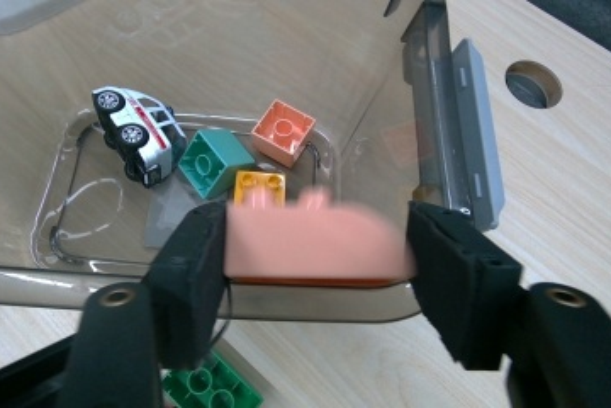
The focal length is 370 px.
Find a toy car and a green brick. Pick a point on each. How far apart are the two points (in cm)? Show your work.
Toy car: pixel (134, 131), depth ~ 21.3 cm
Green brick: pixel (214, 160), depth ~ 23.3 cm
Offset in the image plane ~ 4.5 cm
Depth offset = 23.3 - 21.3 = 2.0 cm
Straight-line distance = sqrt(offset in the image plane**2 + depth offset**2) = sqrt(4.5**2 + 2.0**2) = 4.9 cm
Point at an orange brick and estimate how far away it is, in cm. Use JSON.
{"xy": [284, 130], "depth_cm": 24.7}
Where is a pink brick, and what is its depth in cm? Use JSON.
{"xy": [313, 243], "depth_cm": 9.0}
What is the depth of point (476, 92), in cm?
15.6
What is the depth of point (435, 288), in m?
0.084
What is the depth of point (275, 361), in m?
0.221
